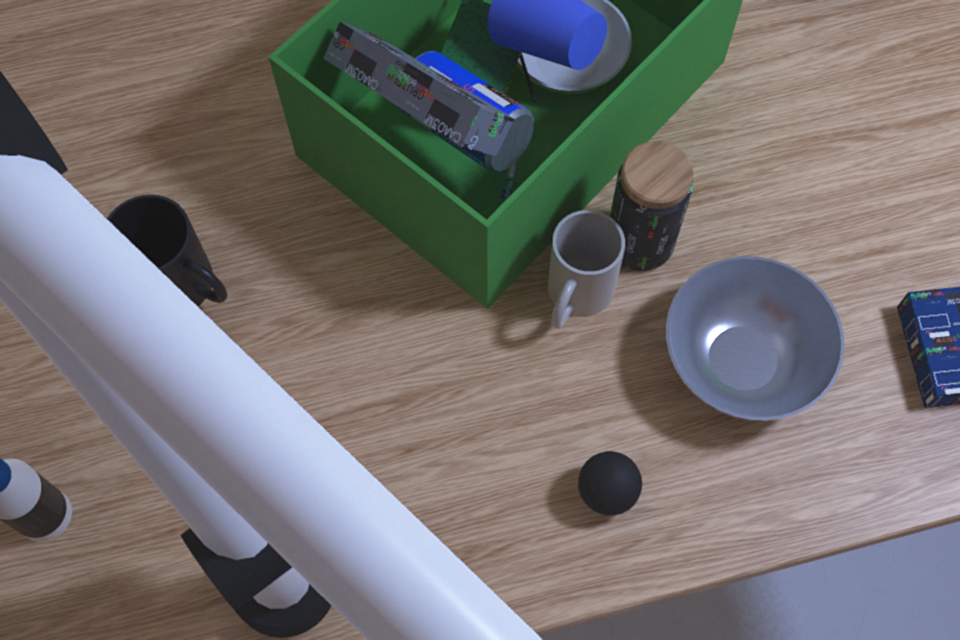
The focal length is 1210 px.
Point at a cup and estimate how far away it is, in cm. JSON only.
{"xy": [549, 29], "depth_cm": 111.4}
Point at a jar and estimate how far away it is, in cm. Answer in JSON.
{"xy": [651, 202], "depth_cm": 105.2}
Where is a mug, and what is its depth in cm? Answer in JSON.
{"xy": [587, 252], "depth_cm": 116.9}
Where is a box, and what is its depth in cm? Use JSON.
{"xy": [419, 90], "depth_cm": 103.9}
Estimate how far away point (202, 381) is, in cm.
52.6
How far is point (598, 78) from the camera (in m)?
1.251
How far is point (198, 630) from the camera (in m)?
1.044
